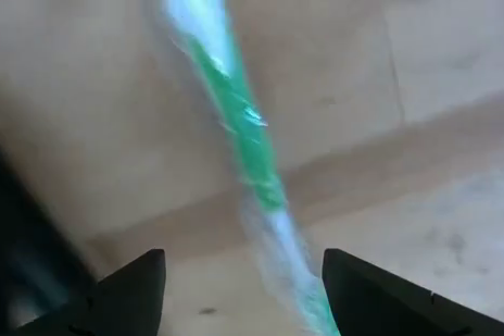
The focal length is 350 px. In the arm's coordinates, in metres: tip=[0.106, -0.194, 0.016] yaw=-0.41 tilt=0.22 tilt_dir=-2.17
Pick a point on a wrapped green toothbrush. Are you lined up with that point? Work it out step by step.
Wrapped green toothbrush: pixel (244, 152)
Where the gripper would land: (240, 211)
Offset right in the image: about 0.001 m
Offset up in the image: about 0.023 m
Image right, in the arm's axes = (cos(yaw), sin(yaw)) = (cos(-0.41), sin(-0.41)) = (0.917, -0.399)
Image up, in the arm's axes = (-sin(yaw), cos(yaw)) = (0.399, 0.917)
Move = offset right * image right + offset up * image up = 0.001 * (0.917, -0.399) + 0.023 * (0.399, 0.917) = (0.010, 0.021) m
Target = tip + move = (0.106, -0.194) + (0.010, 0.021) = (0.116, -0.173) m
Length of the move = sqrt(0.010^2 + 0.021^2) = 0.023 m
Lined up (within 0.02 m)? 0.023 >= 0.02, so no
